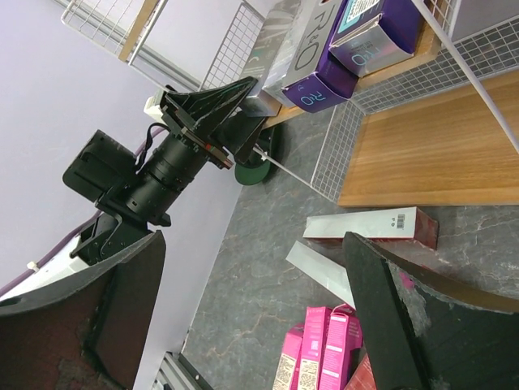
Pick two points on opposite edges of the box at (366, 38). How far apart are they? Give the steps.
Real size ≈ 5.6 cm
Endpoints: (332, 38), (417, 38)
Apparent size = 417 - 332 = 85 px
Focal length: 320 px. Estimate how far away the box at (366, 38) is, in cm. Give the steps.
Depth = focal length · real size / apparent size = 320 · 5.6 / 85 = 21.1 cm
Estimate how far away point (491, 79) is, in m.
0.429
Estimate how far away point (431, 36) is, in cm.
20.7
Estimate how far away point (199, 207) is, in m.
0.940
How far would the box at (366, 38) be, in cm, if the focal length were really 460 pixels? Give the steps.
Depth = focal length · real size / apparent size = 460 · 5.6 / 85 = 30.3 cm
